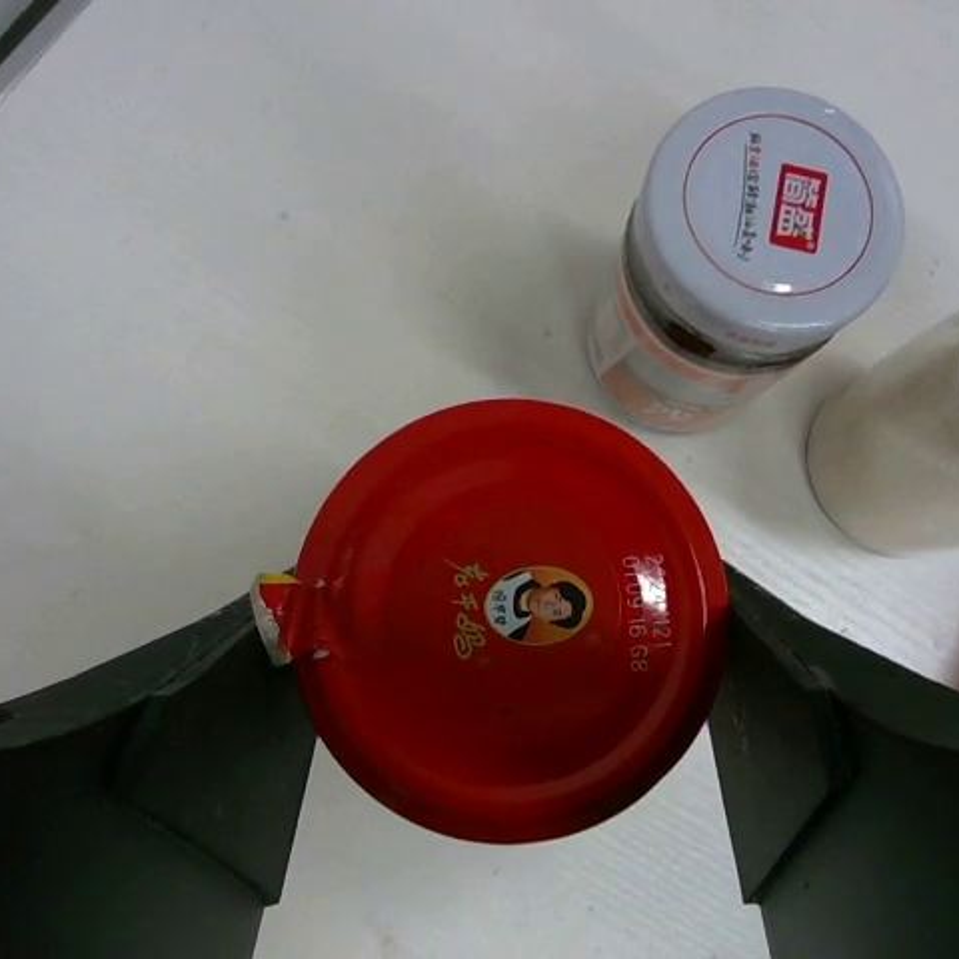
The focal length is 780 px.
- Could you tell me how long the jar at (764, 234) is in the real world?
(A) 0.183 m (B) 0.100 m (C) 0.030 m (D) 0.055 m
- B
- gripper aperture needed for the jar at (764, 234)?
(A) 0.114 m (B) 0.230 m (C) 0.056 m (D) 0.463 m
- C
